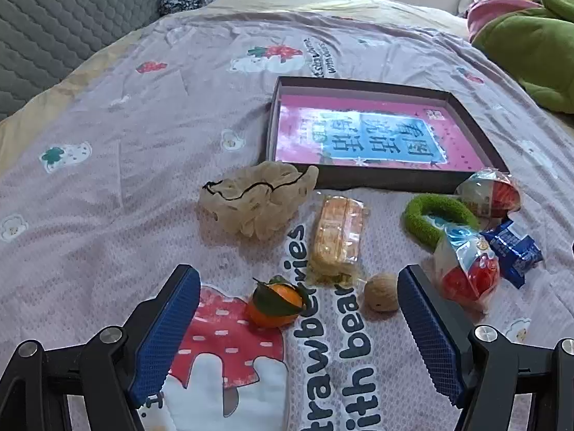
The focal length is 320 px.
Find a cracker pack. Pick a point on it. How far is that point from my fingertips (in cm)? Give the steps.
Where the fingertips would meet: at (301, 268), depth ≈ 13.1 cm
Cracker pack: at (338, 239), depth ≈ 26.0 cm
Ahead = object depth − fingertip depth = 26.0 − 13.1 = 12.9 cm
Right of the fingertips ≈ 3.1 cm
Down from the fingertips ≈ 1.0 cm
Distance = √(ahead² + right² + down²) = √(12.9² + 3.1² + 1.0²) = 13.3 cm
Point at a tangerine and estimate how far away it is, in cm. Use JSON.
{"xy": [273, 303], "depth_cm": 20.5}
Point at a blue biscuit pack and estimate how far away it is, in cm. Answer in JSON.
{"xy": [514, 252], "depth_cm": 24.7}
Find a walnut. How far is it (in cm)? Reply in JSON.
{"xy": [380, 292], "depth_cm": 21.7}
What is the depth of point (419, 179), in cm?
33.9
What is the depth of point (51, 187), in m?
0.296
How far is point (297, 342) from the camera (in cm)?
20.5
